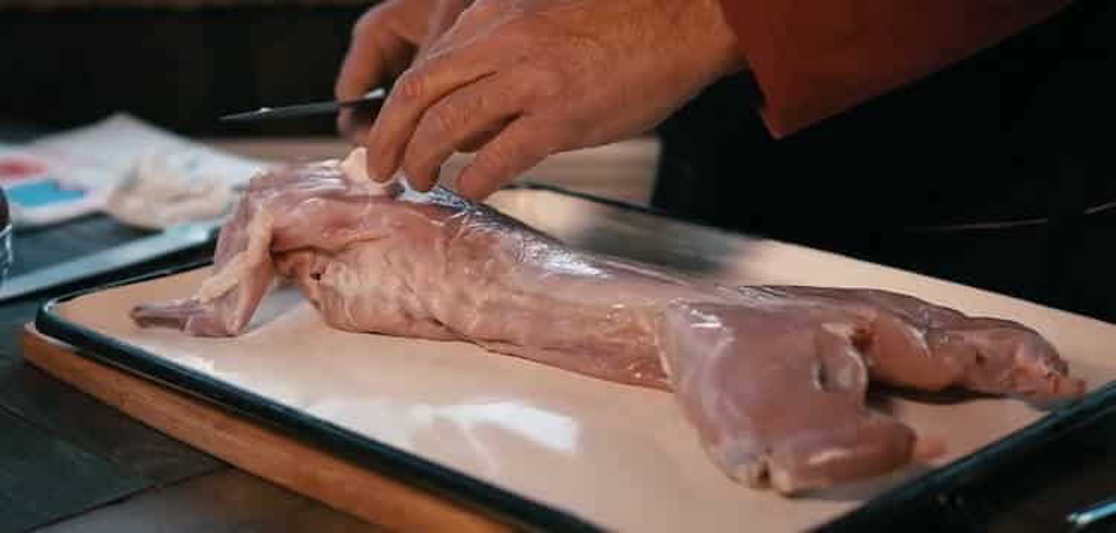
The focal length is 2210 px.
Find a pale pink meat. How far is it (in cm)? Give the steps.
Pixel: (616, 325)
Opposite edges: (222, 235), (1078, 392)
Apparent size = √((1078 − 222)² + (392 − 235)²) = 870 px
Real size ≈ 44.3 cm
Distance from the camera = focal length × real size ÷ apparent size = 2210 × 44.3 ÷ 870 = 112.5 cm
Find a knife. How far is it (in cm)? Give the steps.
Pixel: (307, 107)
Opposite edges: (220, 119), (386, 96)
Apparent size = √((386 − 220)² + (119 − 96)²) = 168 px
Real size ≈ 9.9 cm
Distance from the camera = focal length × real size ÷ apparent size = 2210 × 9.9 ÷ 168 = 130.2 cm
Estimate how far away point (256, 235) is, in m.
1.222
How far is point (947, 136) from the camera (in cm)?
132.9
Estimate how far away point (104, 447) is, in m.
1.098
